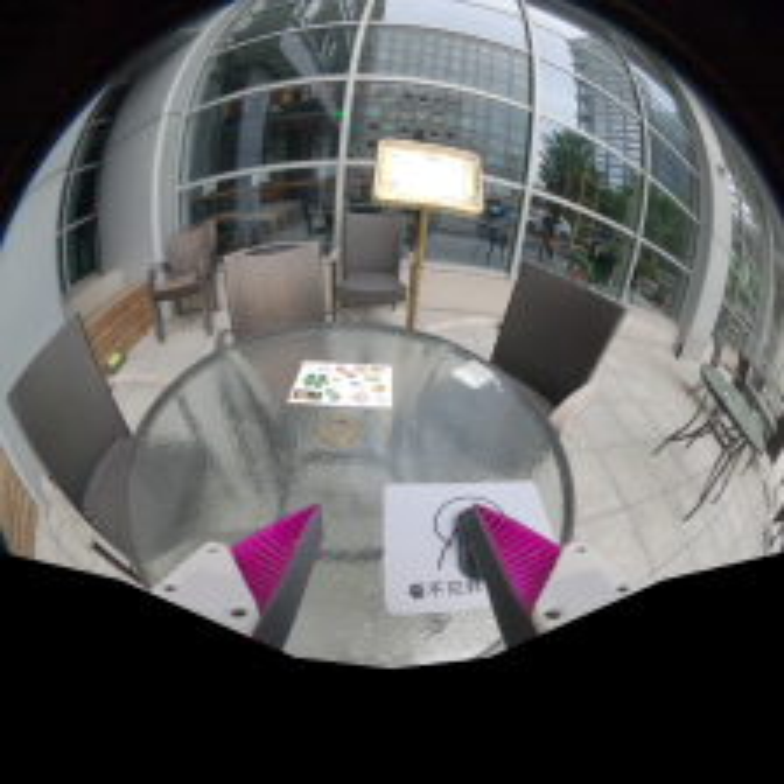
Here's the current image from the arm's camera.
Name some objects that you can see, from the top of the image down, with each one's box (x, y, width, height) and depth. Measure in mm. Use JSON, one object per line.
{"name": "gold sign stand", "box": [371, 140, 112, 189], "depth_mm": 961}
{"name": "brown wicker chair", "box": [332, 214, 74, 94], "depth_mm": 2363}
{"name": "brown wicker chair", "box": [147, 220, 70, 123], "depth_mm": 2306}
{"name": "brown wicker chair", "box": [217, 242, 109, 108], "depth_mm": 1347}
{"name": "brown wicker chair", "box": [490, 262, 136, 154], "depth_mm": 1139}
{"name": "white mouse pad", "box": [385, 483, 171, 133], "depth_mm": 427}
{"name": "black computer mouse", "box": [452, 508, 31, 73], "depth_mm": 372}

